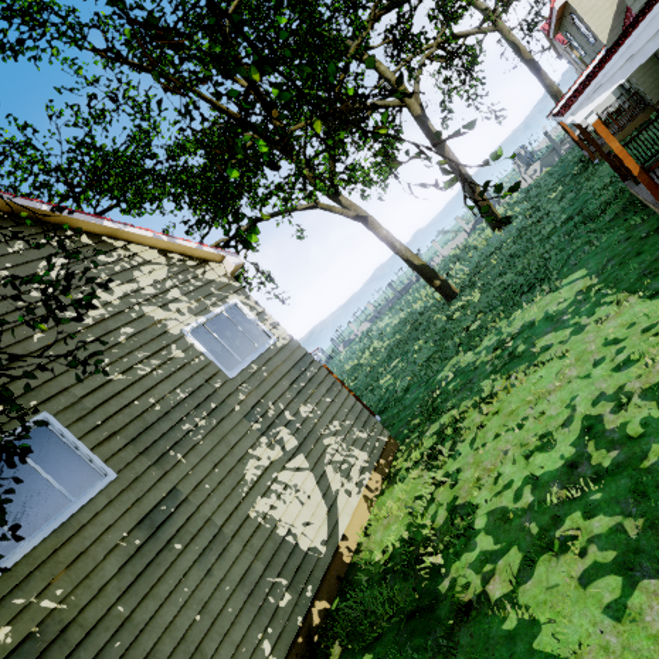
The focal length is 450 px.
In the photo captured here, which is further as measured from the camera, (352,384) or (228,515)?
(352,384)

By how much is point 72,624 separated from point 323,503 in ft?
14.7

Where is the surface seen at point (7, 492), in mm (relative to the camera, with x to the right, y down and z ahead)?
(-3708, 1910, 5431)

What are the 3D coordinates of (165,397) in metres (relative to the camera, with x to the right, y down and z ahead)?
(-2.90, 1.24, 8.25)

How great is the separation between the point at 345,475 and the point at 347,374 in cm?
2254

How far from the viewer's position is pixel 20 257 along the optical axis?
8282 millimetres

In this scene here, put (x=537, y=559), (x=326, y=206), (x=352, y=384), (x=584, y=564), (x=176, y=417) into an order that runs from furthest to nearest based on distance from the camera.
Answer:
(x=352, y=384)
(x=326, y=206)
(x=176, y=417)
(x=537, y=559)
(x=584, y=564)

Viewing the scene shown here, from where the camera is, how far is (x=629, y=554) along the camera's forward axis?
3902 mm

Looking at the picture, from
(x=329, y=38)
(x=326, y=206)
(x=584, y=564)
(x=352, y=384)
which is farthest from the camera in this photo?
(x=352, y=384)

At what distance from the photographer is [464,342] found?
14.3m

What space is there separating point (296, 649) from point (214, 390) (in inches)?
185

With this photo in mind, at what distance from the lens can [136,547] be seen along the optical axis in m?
6.44

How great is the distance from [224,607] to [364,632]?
211cm

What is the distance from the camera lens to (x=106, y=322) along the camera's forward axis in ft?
27.9

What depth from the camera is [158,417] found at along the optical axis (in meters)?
7.91

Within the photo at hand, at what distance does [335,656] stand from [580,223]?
47.5 feet

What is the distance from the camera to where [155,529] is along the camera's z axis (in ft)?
22.1

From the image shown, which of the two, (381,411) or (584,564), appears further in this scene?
(381,411)

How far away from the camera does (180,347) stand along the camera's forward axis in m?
9.14

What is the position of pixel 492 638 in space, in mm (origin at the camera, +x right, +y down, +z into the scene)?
(1684, 3196, 4387)

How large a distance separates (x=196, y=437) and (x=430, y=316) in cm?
1729

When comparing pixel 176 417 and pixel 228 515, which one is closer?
pixel 228 515

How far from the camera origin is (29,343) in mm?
7402
